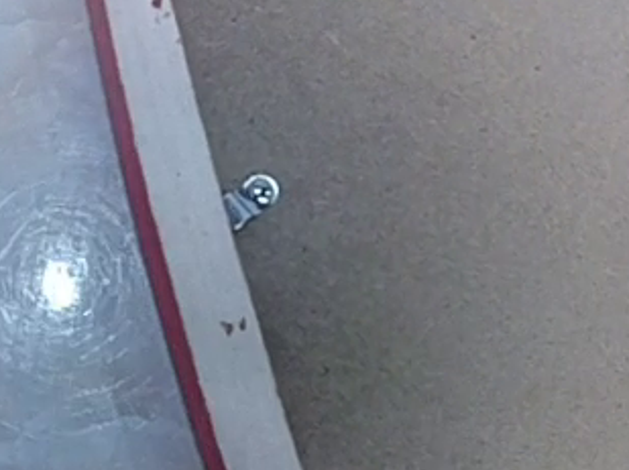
the spot at pixel 51,145 depth estimate: 6.3 in
the spot at pixel 202,383 depth estimate: 5.4 in
the spot at pixel 538,389 depth estimate: 6.9 in
the spot at pixel 263,151 depth estimate: 6.5 in
the spot at pixel 426,399 depth estimate: 6.4 in
